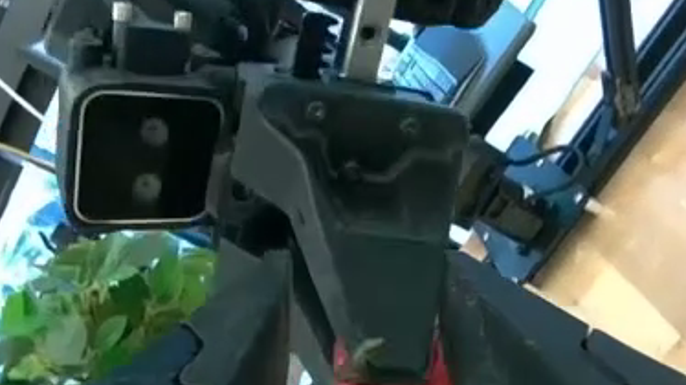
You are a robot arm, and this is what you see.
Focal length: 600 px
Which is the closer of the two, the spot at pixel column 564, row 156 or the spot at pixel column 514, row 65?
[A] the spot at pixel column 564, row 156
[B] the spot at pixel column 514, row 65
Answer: A
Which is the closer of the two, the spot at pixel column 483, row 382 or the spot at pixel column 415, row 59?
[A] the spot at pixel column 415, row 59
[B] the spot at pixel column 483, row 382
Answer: B
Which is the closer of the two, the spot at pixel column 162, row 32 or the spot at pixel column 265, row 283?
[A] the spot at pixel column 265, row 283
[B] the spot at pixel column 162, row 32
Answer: A
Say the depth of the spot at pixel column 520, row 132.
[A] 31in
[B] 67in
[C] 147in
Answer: A
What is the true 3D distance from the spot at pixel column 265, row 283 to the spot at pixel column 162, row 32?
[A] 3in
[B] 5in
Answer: B
